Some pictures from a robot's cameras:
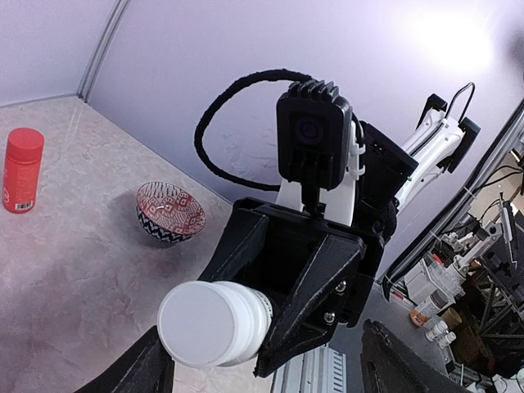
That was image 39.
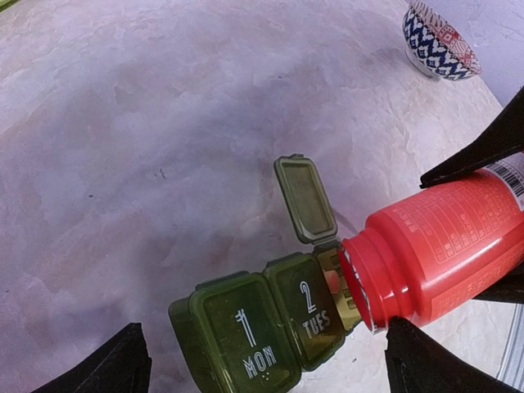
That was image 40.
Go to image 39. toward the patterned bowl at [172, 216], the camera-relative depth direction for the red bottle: farther
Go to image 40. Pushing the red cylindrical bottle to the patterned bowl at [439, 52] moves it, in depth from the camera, farther
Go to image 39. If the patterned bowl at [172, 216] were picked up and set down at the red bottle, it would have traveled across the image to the left.
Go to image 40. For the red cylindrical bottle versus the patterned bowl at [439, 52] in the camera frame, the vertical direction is down.
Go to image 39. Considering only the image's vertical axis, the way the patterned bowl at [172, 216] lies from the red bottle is down.
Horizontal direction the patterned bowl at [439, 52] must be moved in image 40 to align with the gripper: left.
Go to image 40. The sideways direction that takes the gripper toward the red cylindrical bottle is right.
